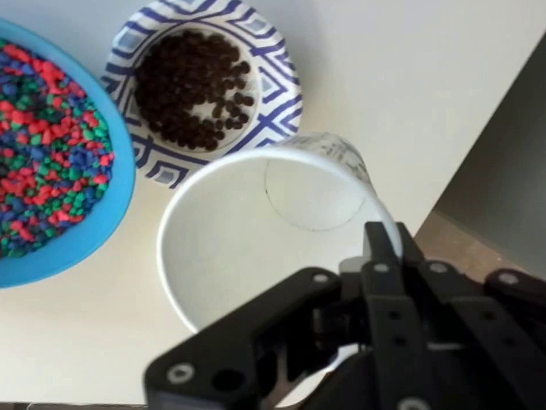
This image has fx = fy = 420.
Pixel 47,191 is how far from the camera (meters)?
0.310 meters.
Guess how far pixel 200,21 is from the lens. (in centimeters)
30.8 centimeters.
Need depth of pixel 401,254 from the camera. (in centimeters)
13.8 centimeters.
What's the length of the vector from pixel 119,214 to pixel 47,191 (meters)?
0.052 meters.
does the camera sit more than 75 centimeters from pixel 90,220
No.
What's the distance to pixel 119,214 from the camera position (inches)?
12.2 inches.
